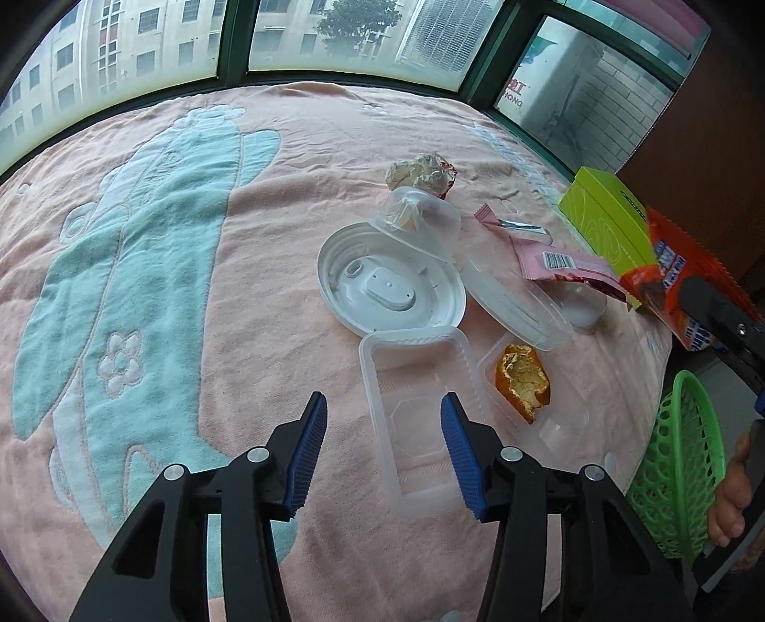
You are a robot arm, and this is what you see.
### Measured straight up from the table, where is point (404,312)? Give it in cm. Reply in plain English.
It's 0.0 cm up.

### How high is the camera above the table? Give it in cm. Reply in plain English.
The camera is at 14.6 cm.

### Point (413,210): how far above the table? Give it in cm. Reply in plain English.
Its height is 4.5 cm.

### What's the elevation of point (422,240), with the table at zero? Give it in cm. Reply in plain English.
It's 3.4 cm up.

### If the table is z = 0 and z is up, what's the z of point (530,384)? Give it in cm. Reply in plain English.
It's 2.7 cm up.

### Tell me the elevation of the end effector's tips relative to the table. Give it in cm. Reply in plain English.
The drop is 2.1 cm.

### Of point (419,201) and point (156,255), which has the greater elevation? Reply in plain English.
It's point (419,201).

